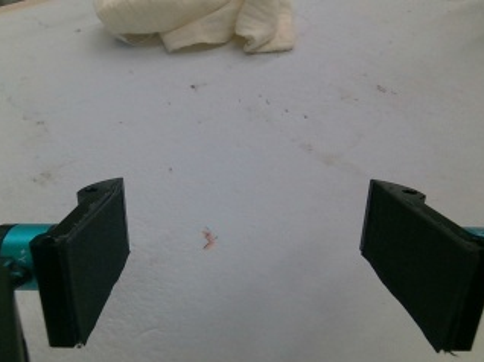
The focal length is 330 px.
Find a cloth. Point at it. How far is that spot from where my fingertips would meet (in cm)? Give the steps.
Where the fingertips would meet: pixel (243, 201), depth ≈ 11.2 cm
Cloth: pixel (192, 22), depth ≈ 29.0 cm
Ahead = object depth - fingertip depth = 29.0 - 11.2 = 17.8 cm
Right of the fingertips ≈ -2.8 cm
Down from the fingertips ≈ -14.8 cm
Straight-line distance = √(ahead² + right² + down²) = √(17.8² + (-2.8)² + (-14.8)²) = 23.3 cm
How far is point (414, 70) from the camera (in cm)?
28.6
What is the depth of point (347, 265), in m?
0.157
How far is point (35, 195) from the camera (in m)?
0.184
